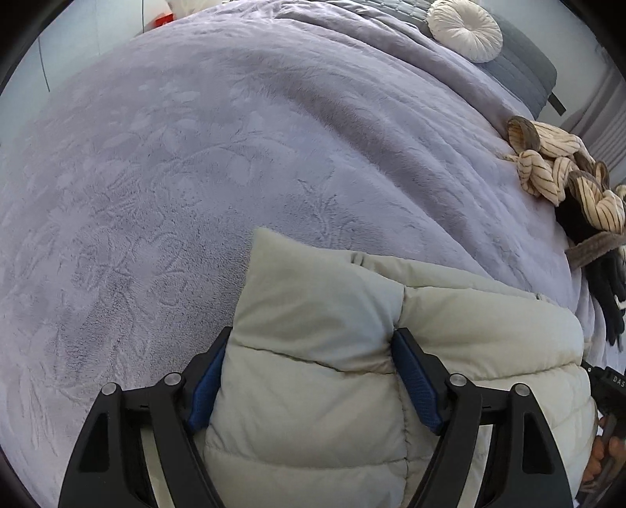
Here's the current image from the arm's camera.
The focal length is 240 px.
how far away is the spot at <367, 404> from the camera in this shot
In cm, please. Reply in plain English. I'd estimate 8.5 centimetres.
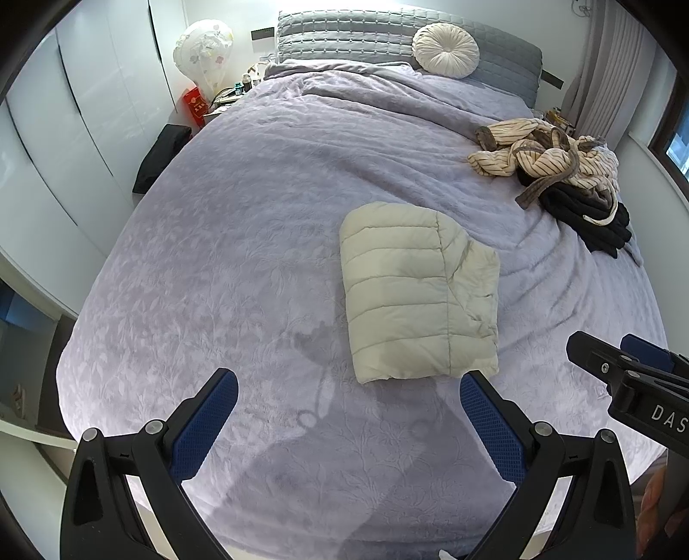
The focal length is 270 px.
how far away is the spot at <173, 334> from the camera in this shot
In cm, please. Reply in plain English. I'd estimate 41.9 centimetres.
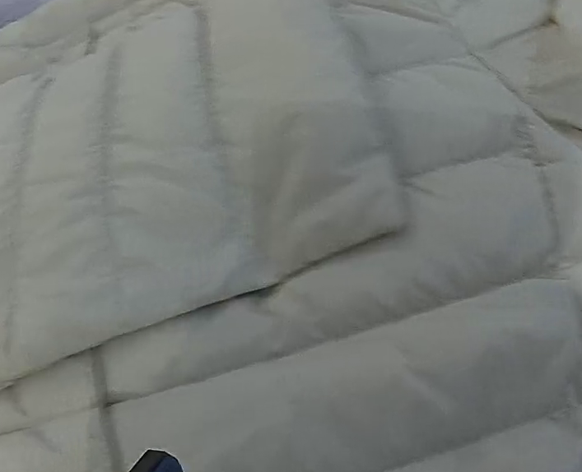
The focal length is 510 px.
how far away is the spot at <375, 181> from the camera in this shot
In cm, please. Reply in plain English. I'd estimate 16.2 centimetres.
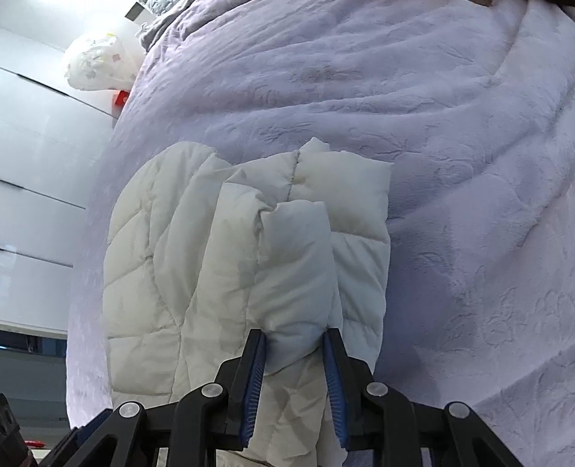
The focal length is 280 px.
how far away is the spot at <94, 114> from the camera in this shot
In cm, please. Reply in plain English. I'd estimate 163.5 centimetres.
